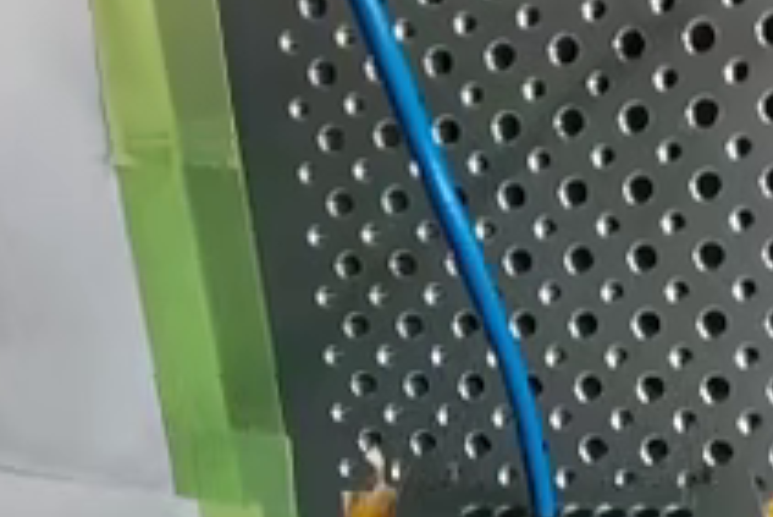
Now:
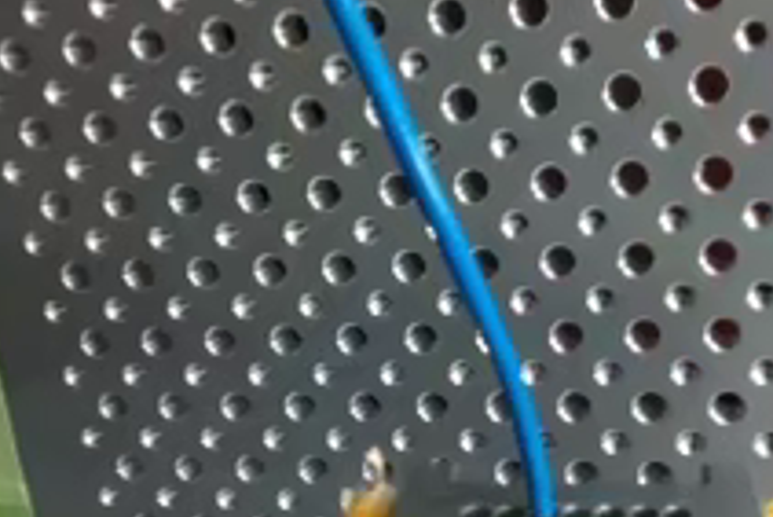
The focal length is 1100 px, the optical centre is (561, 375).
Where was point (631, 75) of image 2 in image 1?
out of view
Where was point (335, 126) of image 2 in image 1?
[614, 459]
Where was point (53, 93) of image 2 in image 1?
[388, 413]
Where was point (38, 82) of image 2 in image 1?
[378, 405]
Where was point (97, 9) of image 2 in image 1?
[434, 357]
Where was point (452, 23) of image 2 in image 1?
[716, 391]
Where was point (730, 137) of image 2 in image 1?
out of view
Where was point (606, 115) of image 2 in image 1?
out of view
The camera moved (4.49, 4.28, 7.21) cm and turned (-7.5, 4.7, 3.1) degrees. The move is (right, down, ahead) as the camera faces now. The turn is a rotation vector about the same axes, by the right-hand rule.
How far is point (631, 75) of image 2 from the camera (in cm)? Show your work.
Same point in image 1: out of view, so can't triangulate
Depth by eye ≈ 25.4 cm
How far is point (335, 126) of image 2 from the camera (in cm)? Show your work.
Same point in image 1: (614, 459)
Lens distortion: small
Corrected for the turn = (614, 459) rotated by (7.5, -4.7, -3.1) degrees = (524, 314)
Parallax in x = 524 − 335 = 189 px
Pixels from centre = 524 − 561 = -37 px
Depth = (focal length × move right − pixels from centre × move ahead) / parallax = (1100 × 4.49 − (-37) × 7.21) / 189 = (4939 − (-266.77)) / 189 = 5205.77 / 189 = 27.5 cm
